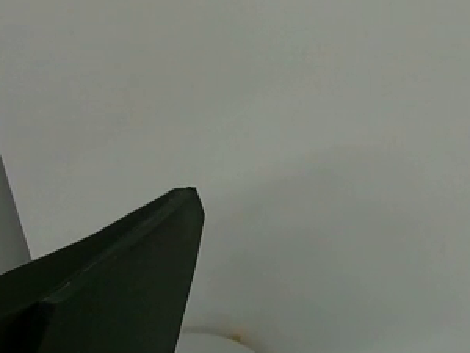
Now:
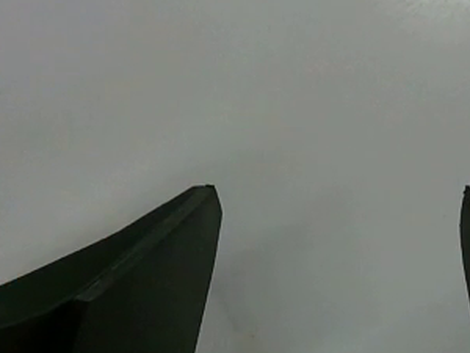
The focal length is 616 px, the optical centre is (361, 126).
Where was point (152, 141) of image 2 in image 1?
[287, 257]
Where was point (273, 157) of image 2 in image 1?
[386, 301]
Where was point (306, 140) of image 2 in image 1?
[419, 294]
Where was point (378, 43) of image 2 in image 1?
out of view
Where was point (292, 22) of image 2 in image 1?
[433, 188]
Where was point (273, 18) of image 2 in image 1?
[418, 179]
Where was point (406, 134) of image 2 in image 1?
out of view
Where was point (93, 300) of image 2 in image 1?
on the gripper
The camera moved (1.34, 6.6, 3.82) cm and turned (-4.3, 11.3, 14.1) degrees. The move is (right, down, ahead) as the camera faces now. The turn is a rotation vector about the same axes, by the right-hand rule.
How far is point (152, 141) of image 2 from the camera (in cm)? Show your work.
Match in image 1: (287, 257)
Lens distortion: small
With the camera's turn undone = (287, 257) rotated by (4.3, -11.3, -14.1) degrees = (192, 243)
Parallax in y = 243 - 141 = 102 px
Pixels from centre = 243 - 126 = 117 px
Depth = (focal length * move down - pixels from centre * move ahead) / parallax = (616 * 6.6 - 117 * 3.82) / 102 = (4065.6 - 446.94) / 102 = 3618.66 / 102 = 35.5 cm
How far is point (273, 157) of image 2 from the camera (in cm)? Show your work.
Match in image 1: (386, 301)
Lens distortion: small
With the camera's turn undone = (386, 301) rotated by (4.3, -11.3, -14.1) degrees = (302, 257)
Parallax in y = 257 - 157 = 100 px
Pixels from centre = 257 - 126 = 131 px
Depth = (focal length * move down - pixels from centre * move ahead) / parallax = (616 * 6.6 - 131 * 3.82) / 100 = (4065.6 - 500.42) / 100 = 3565.18 / 100 = 35.7 cm
